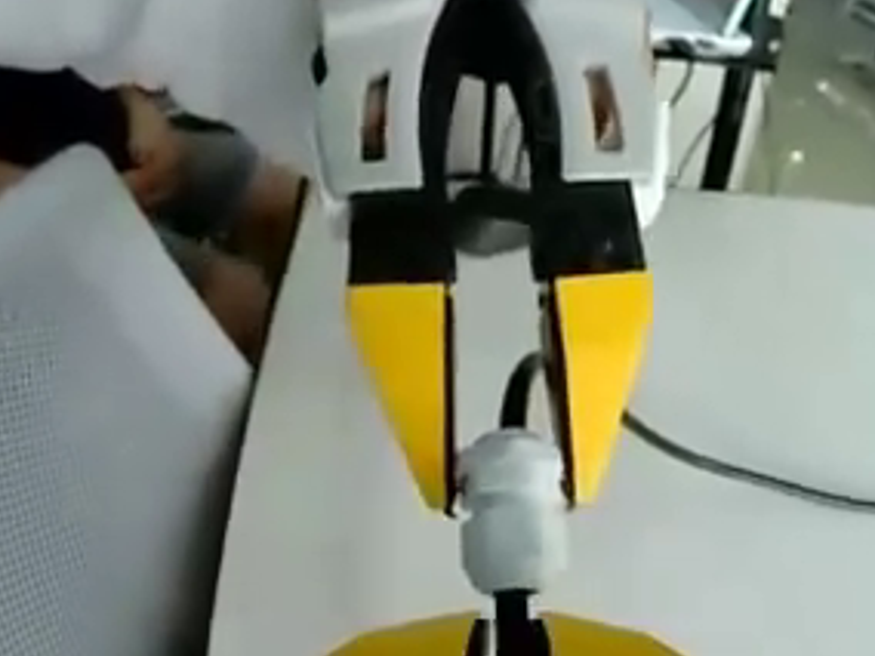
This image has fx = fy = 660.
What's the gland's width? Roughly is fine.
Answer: Roughly 2 centimetres.
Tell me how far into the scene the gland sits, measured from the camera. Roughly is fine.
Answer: Roughly 12 centimetres.
